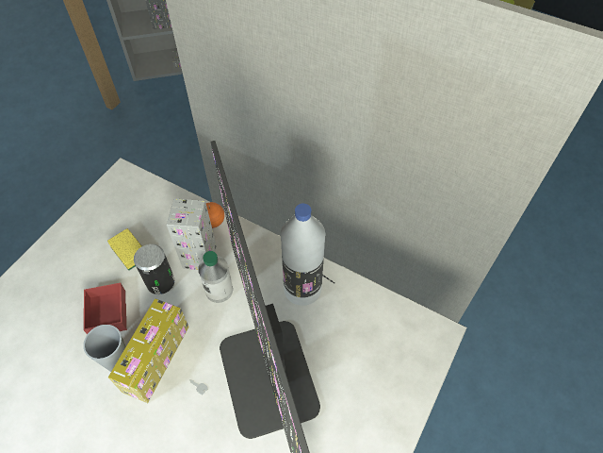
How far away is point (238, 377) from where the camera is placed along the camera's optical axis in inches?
43.86

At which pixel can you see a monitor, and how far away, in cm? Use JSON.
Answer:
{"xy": [250, 359], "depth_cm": 113.7}

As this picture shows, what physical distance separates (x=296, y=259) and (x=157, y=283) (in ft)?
1.127

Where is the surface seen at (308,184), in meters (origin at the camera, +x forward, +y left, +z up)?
(1.665, -0.022, 0.131)

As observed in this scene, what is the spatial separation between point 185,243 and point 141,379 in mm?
300

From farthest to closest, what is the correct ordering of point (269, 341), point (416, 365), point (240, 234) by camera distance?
point (416, 365) > point (240, 234) > point (269, 341)

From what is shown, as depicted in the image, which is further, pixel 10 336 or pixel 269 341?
pixel 10 336

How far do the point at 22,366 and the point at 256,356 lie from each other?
500mm

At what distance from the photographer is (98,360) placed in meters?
1.041

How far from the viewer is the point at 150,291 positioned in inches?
48.21

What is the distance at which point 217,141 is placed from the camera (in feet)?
5.746

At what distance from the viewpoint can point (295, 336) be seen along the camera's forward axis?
116.5 cm

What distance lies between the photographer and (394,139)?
52.14 inches

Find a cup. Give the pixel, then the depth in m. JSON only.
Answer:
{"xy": [104, 345], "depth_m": 1.119}

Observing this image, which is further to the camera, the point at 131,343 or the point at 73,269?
the point at 73,269

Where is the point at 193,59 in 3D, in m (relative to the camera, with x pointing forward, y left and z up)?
(1.500, 0.303, 0.467)

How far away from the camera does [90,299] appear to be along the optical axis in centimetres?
122.2

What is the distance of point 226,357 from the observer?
113.9 cm

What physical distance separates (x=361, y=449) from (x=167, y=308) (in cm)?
48.0
